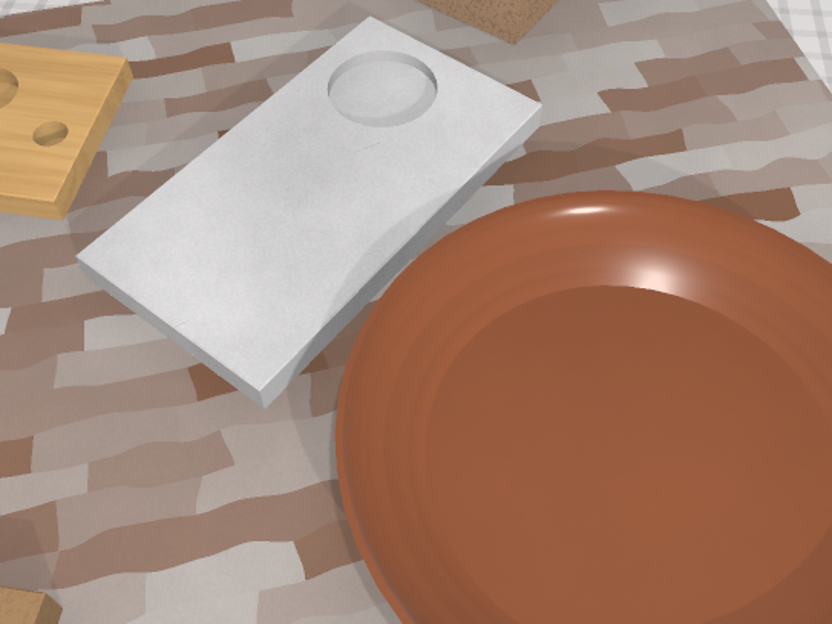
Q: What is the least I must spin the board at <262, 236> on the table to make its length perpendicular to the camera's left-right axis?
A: ~38 degrees.
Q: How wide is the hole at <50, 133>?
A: ~1 cm.
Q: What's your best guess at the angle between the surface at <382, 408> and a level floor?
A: ~36 degrees.
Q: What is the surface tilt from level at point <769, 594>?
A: ~0 degrees.
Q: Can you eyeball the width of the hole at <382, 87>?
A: ~3 cm.
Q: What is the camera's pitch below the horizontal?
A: ~56 degrees.
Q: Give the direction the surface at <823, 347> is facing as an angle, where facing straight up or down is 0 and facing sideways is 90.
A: ~33 degrees.
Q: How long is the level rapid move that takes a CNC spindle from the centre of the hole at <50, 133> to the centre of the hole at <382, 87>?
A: ~10 cm.
